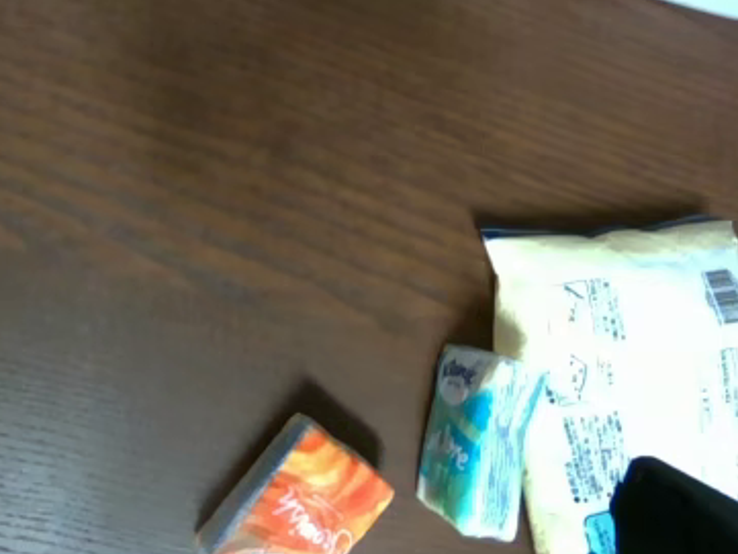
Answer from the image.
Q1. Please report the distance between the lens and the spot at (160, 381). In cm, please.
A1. 28.7

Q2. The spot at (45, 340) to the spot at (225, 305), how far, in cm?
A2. 7.9

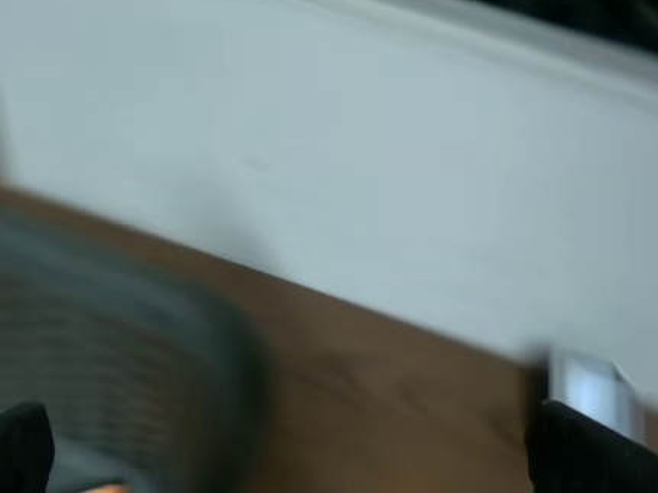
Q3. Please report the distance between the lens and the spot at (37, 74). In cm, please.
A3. 55.4

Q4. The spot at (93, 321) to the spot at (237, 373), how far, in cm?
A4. 10.2

